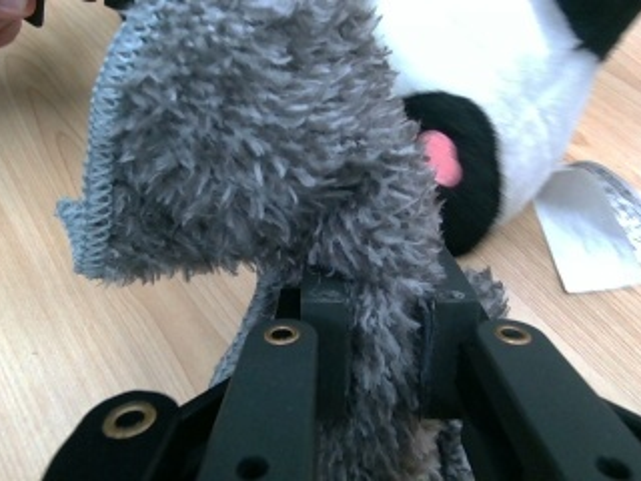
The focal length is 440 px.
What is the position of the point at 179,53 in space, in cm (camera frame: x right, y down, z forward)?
(-2.4, -3.3, 7.6)

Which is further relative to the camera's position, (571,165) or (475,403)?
(571,165)

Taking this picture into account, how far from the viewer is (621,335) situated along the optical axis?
0.613 ft

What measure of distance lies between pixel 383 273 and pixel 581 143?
0.675ft

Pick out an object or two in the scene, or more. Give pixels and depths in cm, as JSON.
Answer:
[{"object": "white tag", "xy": [593, 231], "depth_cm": 20.9}]

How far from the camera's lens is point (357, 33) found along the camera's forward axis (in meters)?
0.083

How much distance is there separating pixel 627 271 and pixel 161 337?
0.222 meters

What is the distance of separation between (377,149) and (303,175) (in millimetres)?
15

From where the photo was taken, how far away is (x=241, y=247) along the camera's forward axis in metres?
0.090

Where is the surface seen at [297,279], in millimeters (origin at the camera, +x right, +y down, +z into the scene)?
(-5, 8, 91)

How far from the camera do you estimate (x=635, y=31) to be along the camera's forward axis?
261mm

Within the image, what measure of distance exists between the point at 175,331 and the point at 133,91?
153mm

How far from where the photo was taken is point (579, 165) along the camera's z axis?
0.736 feet

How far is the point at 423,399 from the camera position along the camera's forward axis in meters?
0.081

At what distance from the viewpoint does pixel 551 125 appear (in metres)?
0.155

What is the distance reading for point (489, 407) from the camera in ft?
0.215

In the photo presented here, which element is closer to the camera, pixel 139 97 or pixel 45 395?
pixel 139 97

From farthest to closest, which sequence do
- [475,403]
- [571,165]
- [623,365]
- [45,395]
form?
[571,165], [45,395], [623,365], [475,403]
